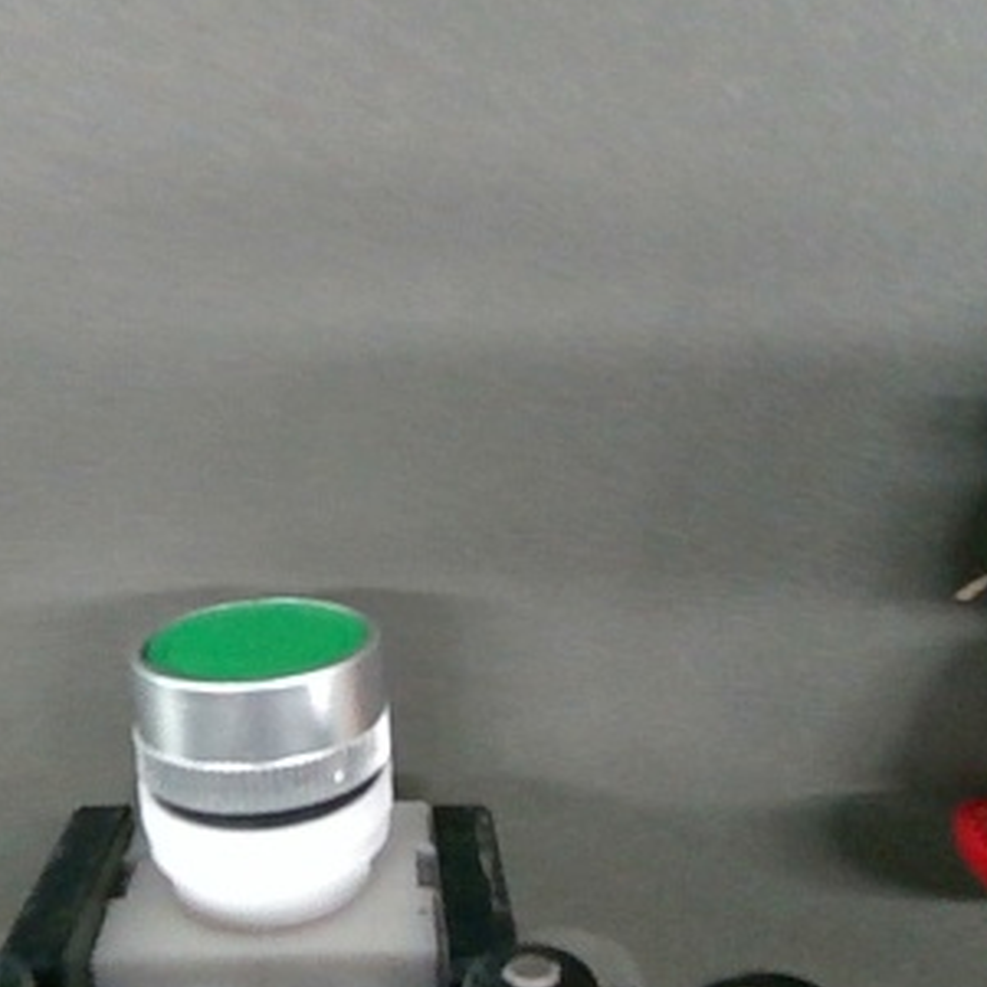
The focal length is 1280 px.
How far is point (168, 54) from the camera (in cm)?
14.9
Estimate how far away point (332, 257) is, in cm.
15.4
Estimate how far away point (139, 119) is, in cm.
15.1
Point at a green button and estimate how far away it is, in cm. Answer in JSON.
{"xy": [263, 637], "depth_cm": 14.0}
